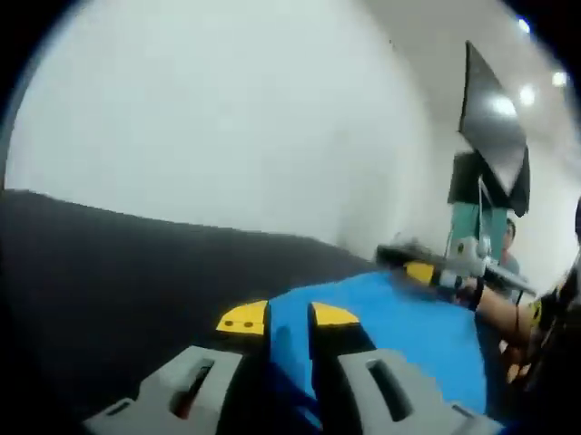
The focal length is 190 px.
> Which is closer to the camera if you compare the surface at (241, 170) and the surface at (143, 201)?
The surface at (143, 201)
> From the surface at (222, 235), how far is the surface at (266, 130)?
33.5 centimeters
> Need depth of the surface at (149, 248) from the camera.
22.3 centimeters
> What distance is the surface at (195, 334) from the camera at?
11.6 centimeters
